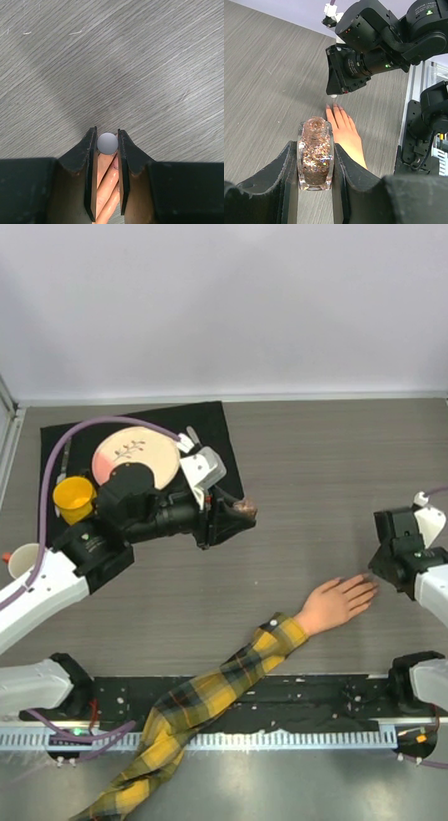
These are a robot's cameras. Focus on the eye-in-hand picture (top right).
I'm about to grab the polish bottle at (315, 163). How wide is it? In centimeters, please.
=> 1.9cm.
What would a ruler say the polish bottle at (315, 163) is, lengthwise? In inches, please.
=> 1.7in.
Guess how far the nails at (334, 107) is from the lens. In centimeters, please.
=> 51.3cm.
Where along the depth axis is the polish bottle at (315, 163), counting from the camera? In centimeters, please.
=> 10.7cm.
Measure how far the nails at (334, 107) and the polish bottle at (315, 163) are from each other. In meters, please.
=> 0.412m.
